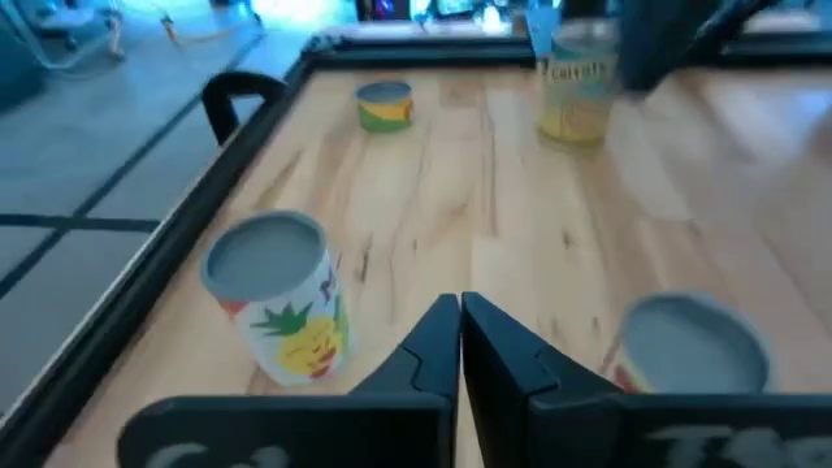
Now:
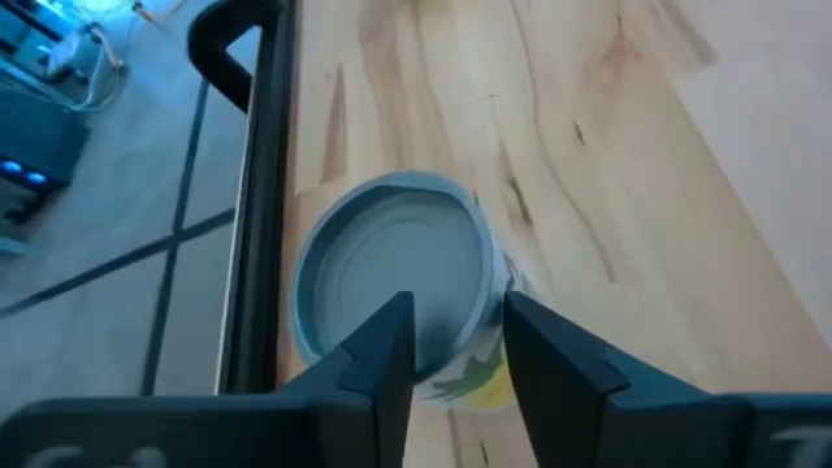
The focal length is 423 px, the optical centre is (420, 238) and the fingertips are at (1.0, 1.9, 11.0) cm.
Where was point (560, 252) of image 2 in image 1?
[371, 303]
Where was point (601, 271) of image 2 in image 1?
[387, 319]
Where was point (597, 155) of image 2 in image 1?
[418, 261]
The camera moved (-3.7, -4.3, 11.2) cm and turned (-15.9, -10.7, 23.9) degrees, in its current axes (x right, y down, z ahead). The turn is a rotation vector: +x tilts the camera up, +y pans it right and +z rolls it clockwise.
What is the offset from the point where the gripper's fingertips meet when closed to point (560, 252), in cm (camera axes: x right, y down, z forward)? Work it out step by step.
Match in image 1: (371, 303)
Lens distortion: small
With the camera's turn undone = (371, 303) rotated by (15.9, 10.7, -23.9) degrees = (455, 186)
Parallax in x = 455 - 560 = -105 px
Pixels from centre = 455 - 420 = 35 px
Depth = (focal length · move right - pixels from centre · move ahead) / parallax = (423 · (-3.7) - 35 · 11.2) / (-105) = (-1565.1 - 392) / (-105) = -1957.1 / (-105) = 18.6 cm
Right of the camera = (x - centre x) · depth / focal length = (560 - 420) · 18.6 / 423 = 6.2 cm
Down from the camera = (y - centre y) · depth / focal length = (252 - 238) · 18.6 / 423 = 0.6 cm
From the fingertips = (right, down, depth) - fingertips = (6.2, 0.6, 18.6) - (1.0, 1.9, 11.0) = (5.2, -1.3, 7.6) cm
Would the fingertips close on that exact spot? no
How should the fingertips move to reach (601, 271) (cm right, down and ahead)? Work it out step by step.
Match in image 1: (387, 319)
Lens distortion: small
With the camera's turn undone = (387, 319) rotated by (15.9, 10.7, -23.9) degrees = (476, 194)
Parallax in x = 476 - 601 = -125 px
Pixels from centre = 476 - 420 = 56 px
Depth = (focal length · move right - pixels from centre · move ahead) / parallax = (423 · (-3.7) - 56 · 11.2) / (-125) = (-1565.1 - 627.2) / (-125) = -2192.3 / (-125) = 17.5 cm
Right of the camera = (x - centre x) · depth / focal length = (601 - 420) · 17.5 / 423 = 7.5 cm
Down from the camera = (y - centre y) · depth / focal length = (271 - 238) · 17.5 / 423 = 1.4 cm
From the fingertips = (right, down, depth) - fingertips = (7.5, 1.4, 17.5) - (1.0, 1.9, 11.0) = (6.5, -0.5, 6.5) cm
Would the fingertips close on that exact spot? no
